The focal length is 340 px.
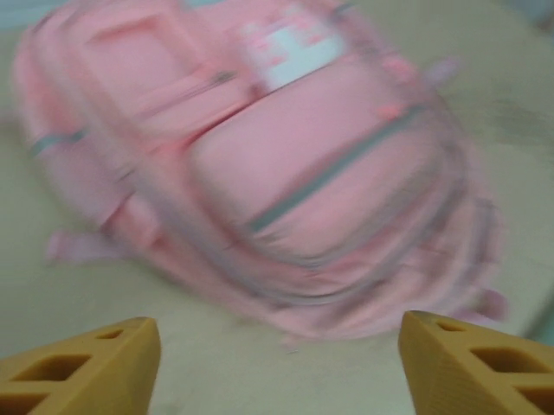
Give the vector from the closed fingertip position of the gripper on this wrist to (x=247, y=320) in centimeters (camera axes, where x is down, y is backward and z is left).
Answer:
(6.2, -18.8, 2.3)

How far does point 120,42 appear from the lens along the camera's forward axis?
0.31 meters

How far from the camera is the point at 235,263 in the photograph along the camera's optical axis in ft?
0.79

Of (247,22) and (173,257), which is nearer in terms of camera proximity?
(173,257)

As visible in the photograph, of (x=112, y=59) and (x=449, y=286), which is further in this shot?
(x=112, y=59)

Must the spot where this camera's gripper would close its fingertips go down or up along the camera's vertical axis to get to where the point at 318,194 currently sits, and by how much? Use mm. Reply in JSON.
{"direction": "up", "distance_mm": 43}

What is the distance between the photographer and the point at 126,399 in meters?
0.08

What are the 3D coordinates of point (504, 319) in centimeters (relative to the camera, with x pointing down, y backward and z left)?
(10.7, -31.1, -21.5)

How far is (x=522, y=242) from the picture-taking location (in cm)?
35.2

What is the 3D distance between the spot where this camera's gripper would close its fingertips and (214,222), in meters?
0.15

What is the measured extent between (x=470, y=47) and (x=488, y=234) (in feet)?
1.16

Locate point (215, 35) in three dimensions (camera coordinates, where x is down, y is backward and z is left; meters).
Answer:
(-0.168, -0.330, 0.057)

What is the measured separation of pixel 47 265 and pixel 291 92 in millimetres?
259

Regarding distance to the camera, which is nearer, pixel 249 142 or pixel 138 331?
pixel 138 331

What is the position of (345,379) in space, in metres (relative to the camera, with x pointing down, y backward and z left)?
(0.142, -0.271, -0.059)

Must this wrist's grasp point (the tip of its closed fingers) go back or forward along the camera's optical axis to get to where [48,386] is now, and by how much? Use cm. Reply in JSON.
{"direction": "back", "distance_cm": 3.3}

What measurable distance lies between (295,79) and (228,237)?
0.17m

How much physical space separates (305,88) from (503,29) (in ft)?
1.41

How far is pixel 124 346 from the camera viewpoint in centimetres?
7.6

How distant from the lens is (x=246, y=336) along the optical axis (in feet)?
0.91

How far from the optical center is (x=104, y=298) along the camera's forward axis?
274mm

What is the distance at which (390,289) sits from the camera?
246mm

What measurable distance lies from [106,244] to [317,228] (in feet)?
0.61

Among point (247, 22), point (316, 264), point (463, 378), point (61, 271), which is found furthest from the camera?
point (247, 22)

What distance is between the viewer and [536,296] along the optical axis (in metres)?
0.33

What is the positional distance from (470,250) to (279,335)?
0.551 feet

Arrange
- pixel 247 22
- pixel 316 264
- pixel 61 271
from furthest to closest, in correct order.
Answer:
pixel 247 22
pixel 61 271
pixel 316 264
